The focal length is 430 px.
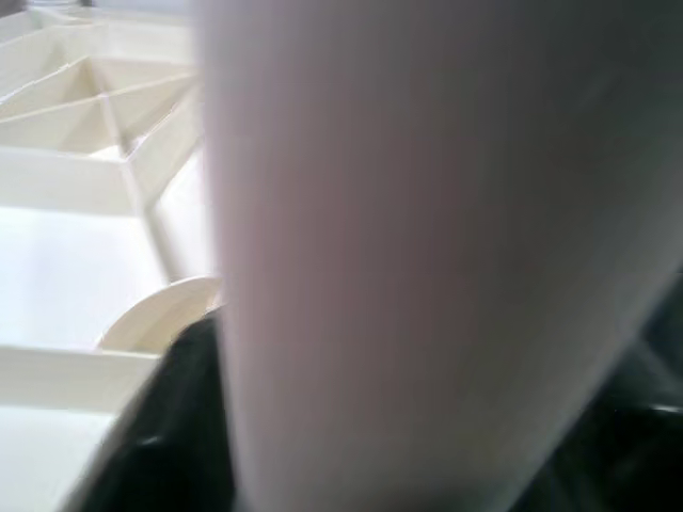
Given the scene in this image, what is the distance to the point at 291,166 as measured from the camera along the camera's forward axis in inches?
2.66

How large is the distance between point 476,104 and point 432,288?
0.02 meters

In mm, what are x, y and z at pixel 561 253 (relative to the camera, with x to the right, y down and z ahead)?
(30, 0, 58)

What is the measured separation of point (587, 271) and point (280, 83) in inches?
2.03

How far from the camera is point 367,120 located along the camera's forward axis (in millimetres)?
56

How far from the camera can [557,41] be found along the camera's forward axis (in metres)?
0.05

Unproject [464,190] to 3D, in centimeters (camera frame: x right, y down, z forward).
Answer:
(1.5, -0.7, 5.3)

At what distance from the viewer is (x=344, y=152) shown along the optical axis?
0.198ft

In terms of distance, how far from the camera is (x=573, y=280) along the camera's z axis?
0.202ft

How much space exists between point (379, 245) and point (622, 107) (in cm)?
3.5

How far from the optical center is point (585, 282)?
2.48 inches

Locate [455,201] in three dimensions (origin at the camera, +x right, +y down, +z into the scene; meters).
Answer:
(0.014, -0.006, 0.054)

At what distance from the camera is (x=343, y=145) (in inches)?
2.37

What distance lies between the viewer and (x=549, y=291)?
6.1cm

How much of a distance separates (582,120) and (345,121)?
0.03 meters

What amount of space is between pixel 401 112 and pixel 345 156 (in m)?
0.01

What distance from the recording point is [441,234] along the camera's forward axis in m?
0.06
